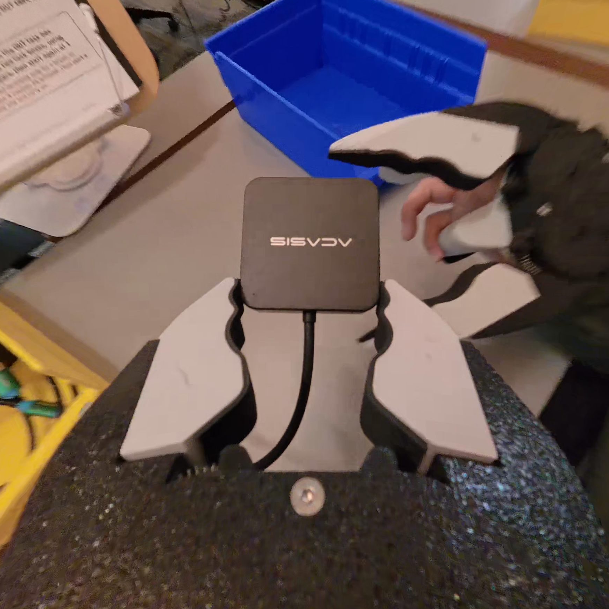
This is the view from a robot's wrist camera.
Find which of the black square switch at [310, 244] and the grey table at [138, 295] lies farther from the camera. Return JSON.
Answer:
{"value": "grey table"}
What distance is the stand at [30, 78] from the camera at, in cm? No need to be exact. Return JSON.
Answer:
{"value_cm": 30}
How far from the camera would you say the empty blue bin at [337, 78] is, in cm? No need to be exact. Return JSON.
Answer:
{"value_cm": 47}
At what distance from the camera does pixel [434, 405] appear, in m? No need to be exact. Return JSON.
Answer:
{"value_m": 0.07}
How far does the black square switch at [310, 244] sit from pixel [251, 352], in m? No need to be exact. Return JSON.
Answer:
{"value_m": 0.22}
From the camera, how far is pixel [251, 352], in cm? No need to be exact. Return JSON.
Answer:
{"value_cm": 31}
